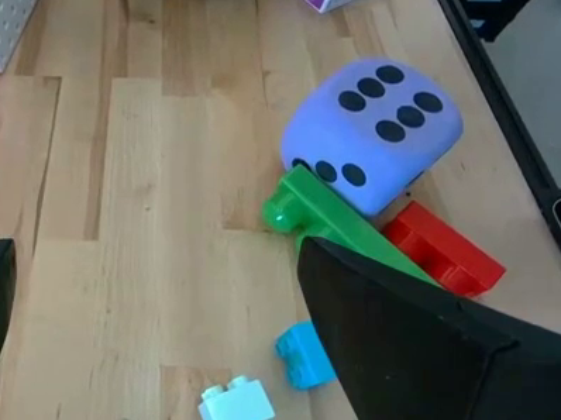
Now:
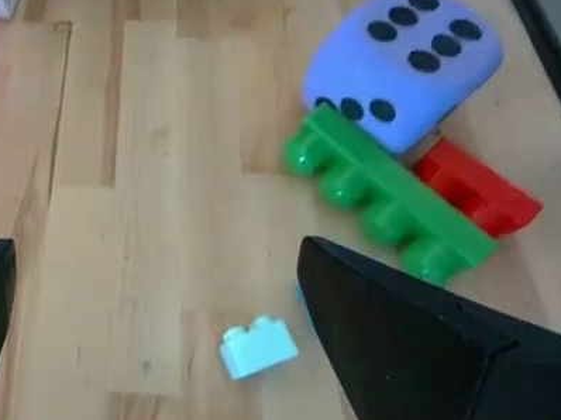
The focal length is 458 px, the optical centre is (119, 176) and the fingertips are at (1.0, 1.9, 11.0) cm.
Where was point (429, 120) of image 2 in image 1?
[397, 185]
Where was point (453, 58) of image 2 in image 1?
[416, 129]
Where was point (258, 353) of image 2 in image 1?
[236, 413]
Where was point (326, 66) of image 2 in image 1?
[302, 130]
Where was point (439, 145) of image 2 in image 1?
[408, 208]
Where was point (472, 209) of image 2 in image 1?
[441, 271]
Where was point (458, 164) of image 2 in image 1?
[427, 226]
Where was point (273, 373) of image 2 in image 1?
out of view
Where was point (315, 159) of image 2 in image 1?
[292, 219]
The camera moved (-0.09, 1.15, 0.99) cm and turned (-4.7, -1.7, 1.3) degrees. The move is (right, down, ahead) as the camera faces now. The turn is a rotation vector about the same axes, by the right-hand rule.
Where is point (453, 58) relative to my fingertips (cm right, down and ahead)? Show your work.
Match in image 1: (416, 129)
Lens distortion: small
With the camera's turn undone = (416, 129) rotated by (4.7, 1.7, -1.3) degrees = (438, 82)
Disparity in y = 82 - 58 = 24 px
Pixels from centre = 82 - 176 = -94 px
Depth = (focal length * move down - pixels from centre * move ahead) / disparity = (458 * 1.15 - (-94) * 0.99) / 24 = (526.7 - (-93.06)) / 24 = 619.76 / 24 = 25.8 cm
Right of the camera: about 19.1 cm
Down from the camera: about -6.7 cm
Offset = (right, down, depth) - fingertips = (19.1, -6.7, 25.8) - (1.0, 1.9, 11.0) = (18.1, -8.6, 14.8) cm
Between the fingers? no
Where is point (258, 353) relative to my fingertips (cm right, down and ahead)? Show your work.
Match in image 1: (236, 413)
Lens distortion: small, but the shift is too small to rely on once the turn is undone
Depth: about 23.3 cm
Right of the camera = (x - centre x) * depth / focal length = (258 - 119) * 23.3 / 458 = 7.1 cm
Down from the camera = (y - centre y) * depth / focal length = (353 - 176) * 23.3 / 458 = 9.0 cm
Offset = (right, down, depth) - fingertips = (7.1, 9.0, 23.3) - (1.0, 1.9, 11.0) = (6.1, 7.1, 12.3) cm
Between the fingers? no
